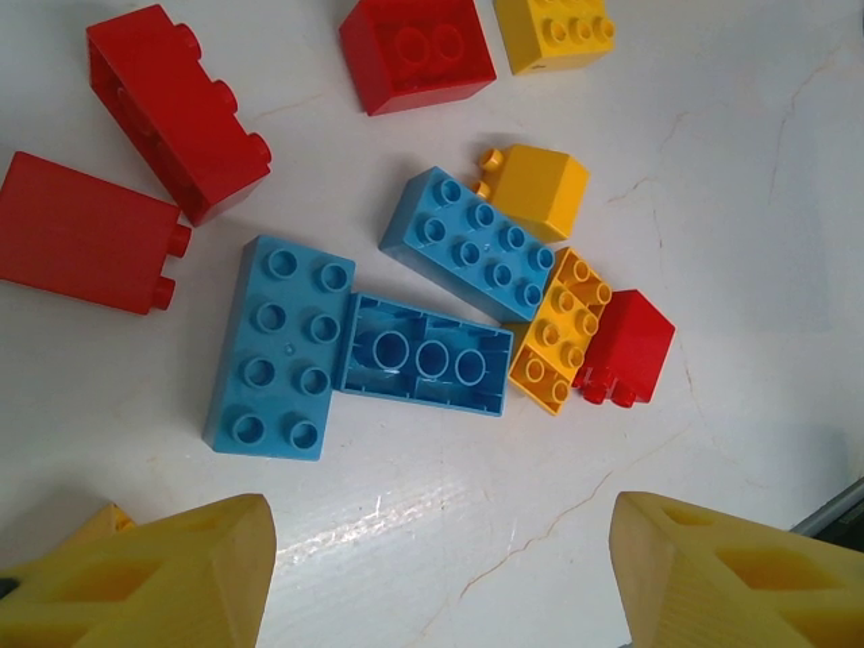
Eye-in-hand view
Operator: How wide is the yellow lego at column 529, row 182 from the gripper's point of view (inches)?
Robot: 1.6 inches
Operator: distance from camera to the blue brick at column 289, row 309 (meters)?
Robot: 0.157 meters
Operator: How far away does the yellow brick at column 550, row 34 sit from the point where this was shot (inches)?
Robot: 8.5 inches
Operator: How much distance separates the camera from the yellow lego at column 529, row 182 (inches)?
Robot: 8.0 inches
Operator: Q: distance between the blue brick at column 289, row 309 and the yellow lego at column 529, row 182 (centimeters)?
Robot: 10.5 centimeters
